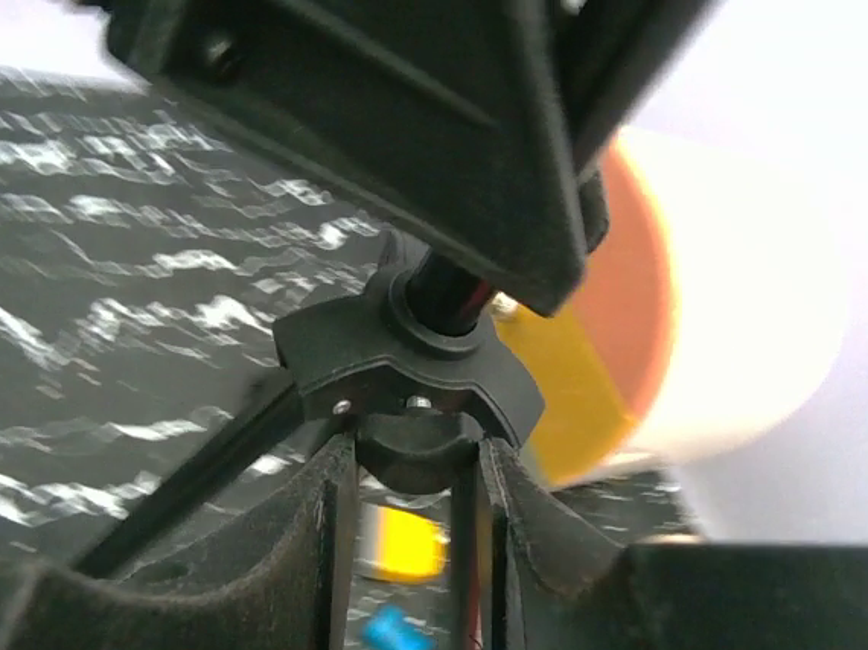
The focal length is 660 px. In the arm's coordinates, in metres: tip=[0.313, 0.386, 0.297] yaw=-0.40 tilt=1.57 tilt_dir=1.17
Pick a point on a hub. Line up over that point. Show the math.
Hub: at (407, 358)
Going straight down, the gripper lands at: (417, 450)
Offset right in the picture ≈ -0.008 m
Offset up in the picture ≈ 0.016 m
Picture right, in the arm's axes = (cos(yaw), sin(yaw)) = (cos(-0.40), sin(-0.40)) = (0.921, -0.389)
Picture up, in the arm's axes = (-sin(yaw), cos(yaw)) = (0.389, 0.921)
Move = offset right × picture right + offset up × picture up = -0.008 × (0.921, -0.389) + 0.016 × (0.389, 0.921) = (-0.001, 0.018) m
New position = tip + move = (0.313, 0.386) + (-0.001, 0.018) = (0.312, 0.404) m
Length of the move = √((-0.001)² + 0.018²) = 0.018 m
Already lined up (within 0.02 m)? 0.018 < 0.02, so yes
